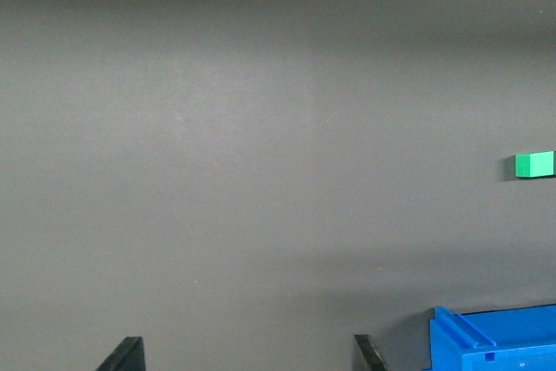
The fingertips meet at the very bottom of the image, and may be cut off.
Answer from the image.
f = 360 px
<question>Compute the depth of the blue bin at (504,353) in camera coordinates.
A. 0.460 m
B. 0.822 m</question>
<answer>A</answer>
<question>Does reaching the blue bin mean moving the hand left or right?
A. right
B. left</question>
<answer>A</answer>
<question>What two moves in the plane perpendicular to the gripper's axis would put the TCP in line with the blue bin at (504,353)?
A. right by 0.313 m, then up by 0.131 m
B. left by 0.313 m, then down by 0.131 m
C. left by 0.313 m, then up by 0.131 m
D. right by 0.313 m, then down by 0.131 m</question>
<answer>D</answer>
